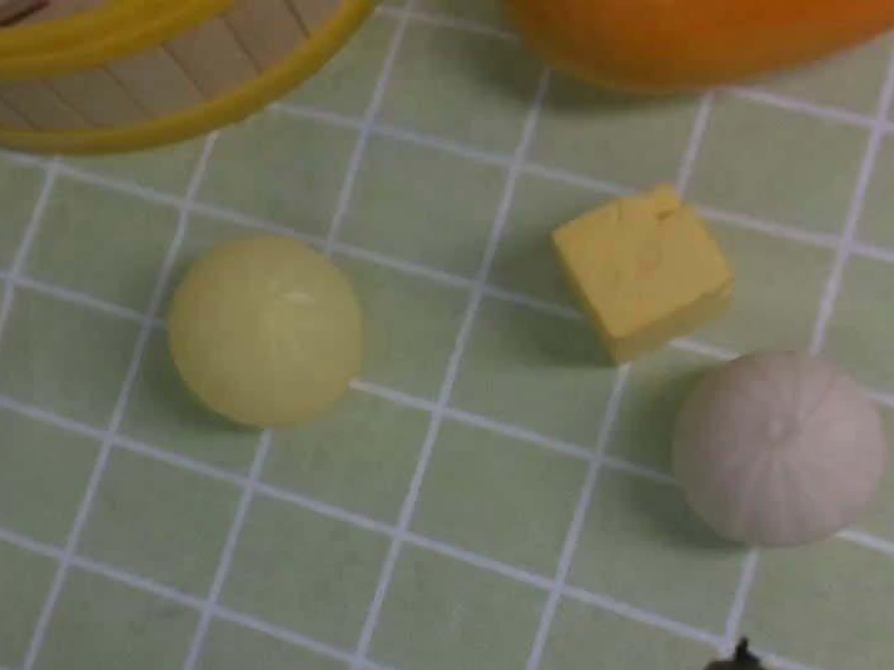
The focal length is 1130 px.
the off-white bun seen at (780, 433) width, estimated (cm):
5.1
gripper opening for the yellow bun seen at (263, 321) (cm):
5.5
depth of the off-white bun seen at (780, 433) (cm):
28.0
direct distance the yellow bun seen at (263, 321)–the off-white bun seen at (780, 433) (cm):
14.0
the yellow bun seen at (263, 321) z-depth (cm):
31.3
